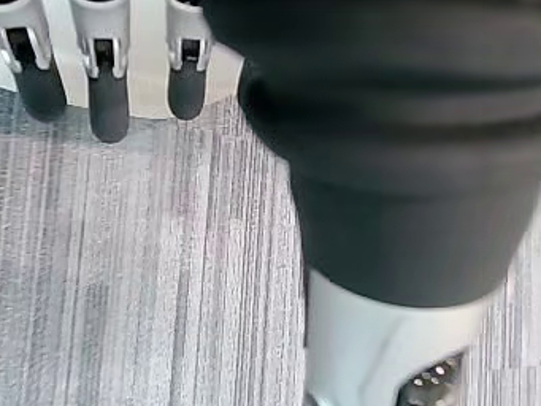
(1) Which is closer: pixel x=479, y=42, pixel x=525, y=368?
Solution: pixel x=479, y=42
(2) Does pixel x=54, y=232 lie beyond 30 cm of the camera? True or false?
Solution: true
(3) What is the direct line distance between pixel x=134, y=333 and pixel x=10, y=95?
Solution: approximately 30.8 cm
